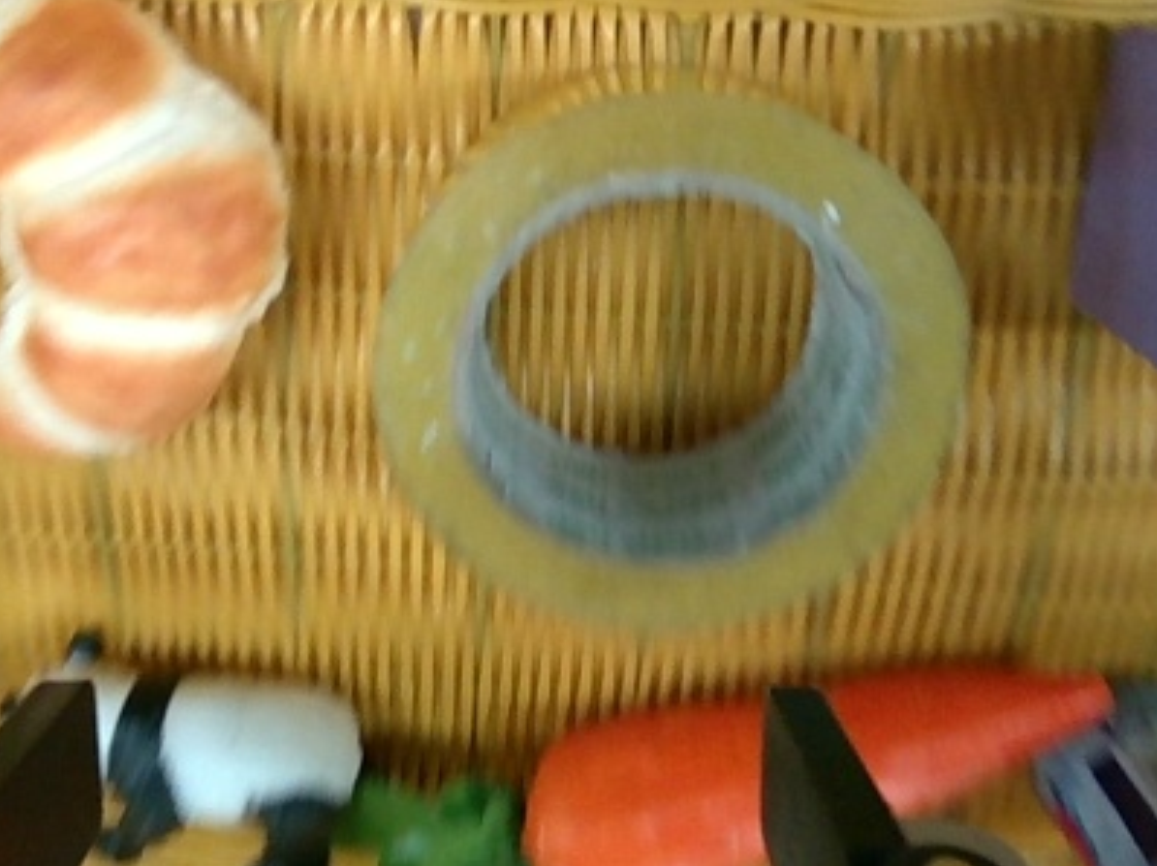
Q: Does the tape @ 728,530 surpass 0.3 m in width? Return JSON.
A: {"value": false}
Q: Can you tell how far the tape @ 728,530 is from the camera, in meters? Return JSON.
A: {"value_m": 0.235}
